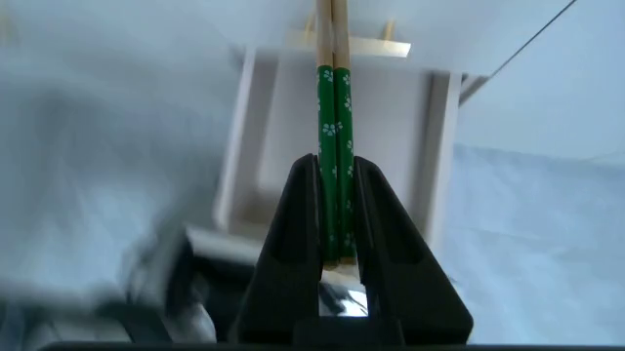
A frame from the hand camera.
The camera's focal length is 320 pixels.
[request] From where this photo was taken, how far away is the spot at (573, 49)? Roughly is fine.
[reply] About 353 mm.
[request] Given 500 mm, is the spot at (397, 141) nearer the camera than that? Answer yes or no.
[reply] No.
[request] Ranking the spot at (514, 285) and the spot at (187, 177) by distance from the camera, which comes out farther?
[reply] The spot at (187, 177).
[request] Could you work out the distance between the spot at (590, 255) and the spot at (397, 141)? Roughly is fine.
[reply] About 731 mm.
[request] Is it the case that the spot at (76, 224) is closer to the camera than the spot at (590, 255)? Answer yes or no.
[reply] No.
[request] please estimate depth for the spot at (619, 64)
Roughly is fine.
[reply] About 373 mm.
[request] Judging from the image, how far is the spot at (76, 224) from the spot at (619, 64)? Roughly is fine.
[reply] About 1451 mm.
